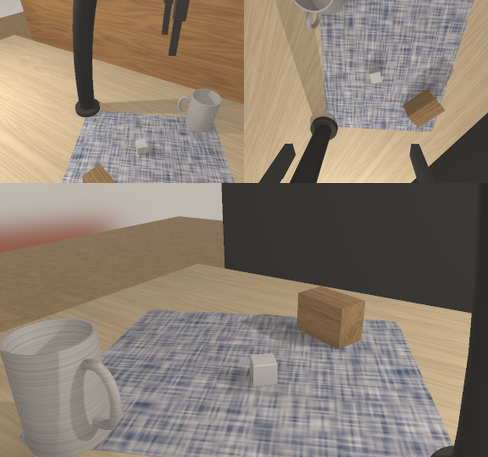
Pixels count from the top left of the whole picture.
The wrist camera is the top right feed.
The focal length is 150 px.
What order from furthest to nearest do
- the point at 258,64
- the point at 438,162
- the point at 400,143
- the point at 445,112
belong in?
the point at 438,162 > the point at 400,143 > the point at 445,112 > the point at 258,64

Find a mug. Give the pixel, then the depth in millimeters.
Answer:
(318, 6), 355 millimeters

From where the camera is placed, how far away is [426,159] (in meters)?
0.58

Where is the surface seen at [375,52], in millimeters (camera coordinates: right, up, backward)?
(27, 106, -405)

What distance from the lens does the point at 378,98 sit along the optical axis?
46.7cm

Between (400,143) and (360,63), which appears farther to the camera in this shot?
(400,143)

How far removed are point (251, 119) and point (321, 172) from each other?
34.1cm

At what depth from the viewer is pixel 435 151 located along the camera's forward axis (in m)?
0.56

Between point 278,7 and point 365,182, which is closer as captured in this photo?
point 278,7

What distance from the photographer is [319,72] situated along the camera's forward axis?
17.07 inches

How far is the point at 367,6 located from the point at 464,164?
0.68 meters

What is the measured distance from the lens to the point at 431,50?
0.40 meters

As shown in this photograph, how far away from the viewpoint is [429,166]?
758mm

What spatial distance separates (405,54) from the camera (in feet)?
1.33

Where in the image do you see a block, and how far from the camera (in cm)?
(375,76), 40.4 cm

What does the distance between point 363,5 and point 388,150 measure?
19.11 inches

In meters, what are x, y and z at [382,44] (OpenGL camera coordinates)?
(0.042, 0.125, -0.396)

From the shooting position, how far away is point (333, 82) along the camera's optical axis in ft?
1.46

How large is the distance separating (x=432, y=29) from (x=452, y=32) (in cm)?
5.1
